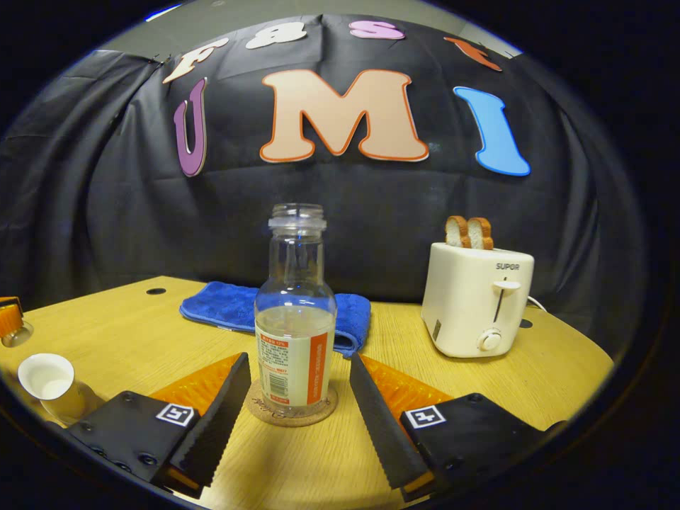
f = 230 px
### Can you see whether the spot at (266,347) or the spot at (138,157) is farther from the camera? Answer in a sentence.
In this photo, of the spot at (266,347) and the spot at (138,157), the more distant one is the spot at (138,157).

### From this vantage point, how far off is the spot at (449,126)? Roughly is fine. Answer in a sentence.
The distance between the lens and the spot at (449,126) is 385 millimetres.

### Please tell me the depth of the spot at (250,196) as seen from the camera. Roughly is fine. Answer in a sentence.
The spot at (250,196) has a depth from the camera of 483 millimetres.

### Range to the spot at (253,134)? Roughly is fine. Answer in a sentence.
The spot at (253,134) lies at roughly 444 millimetres from the camera.

